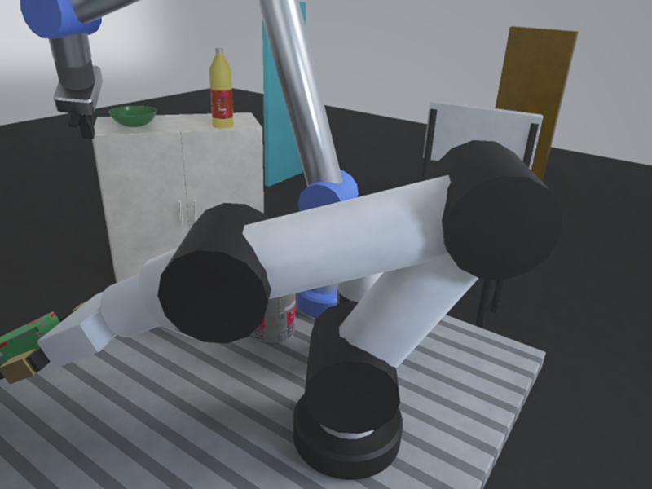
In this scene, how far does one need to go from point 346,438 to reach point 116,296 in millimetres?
276

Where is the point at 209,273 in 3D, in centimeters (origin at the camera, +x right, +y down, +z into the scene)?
(-9.6, 2.4, 42.6)

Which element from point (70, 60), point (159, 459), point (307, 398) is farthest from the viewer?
point (70, 60)

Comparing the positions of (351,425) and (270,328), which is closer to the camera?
(351,425)

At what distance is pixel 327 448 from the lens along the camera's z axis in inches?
21.13

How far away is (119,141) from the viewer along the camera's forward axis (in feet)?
6.744

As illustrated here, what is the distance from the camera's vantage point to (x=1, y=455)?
21.86 inches

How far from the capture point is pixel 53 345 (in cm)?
48.4

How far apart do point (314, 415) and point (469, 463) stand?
7.50 inches

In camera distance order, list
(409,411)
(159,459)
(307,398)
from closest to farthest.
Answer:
(307,398) < (159,459) < (409,411)

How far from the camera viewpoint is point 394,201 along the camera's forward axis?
17.40 inches

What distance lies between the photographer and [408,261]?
450 mm

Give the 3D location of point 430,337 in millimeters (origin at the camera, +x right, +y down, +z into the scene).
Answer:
(155, 137, 772)

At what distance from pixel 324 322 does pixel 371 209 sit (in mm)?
167

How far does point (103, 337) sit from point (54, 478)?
0.572 ft

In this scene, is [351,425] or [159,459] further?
[159,459]

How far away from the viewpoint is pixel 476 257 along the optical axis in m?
0.429

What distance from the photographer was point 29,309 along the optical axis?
214.4 centimetres

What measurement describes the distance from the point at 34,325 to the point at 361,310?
1.156ft

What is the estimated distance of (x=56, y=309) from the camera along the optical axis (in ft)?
7.057

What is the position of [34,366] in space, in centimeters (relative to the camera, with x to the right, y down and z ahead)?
(-26.9, 11.2, 48.0)

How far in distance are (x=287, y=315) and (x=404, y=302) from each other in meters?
0.286

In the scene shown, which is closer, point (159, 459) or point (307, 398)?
point (307, 398)
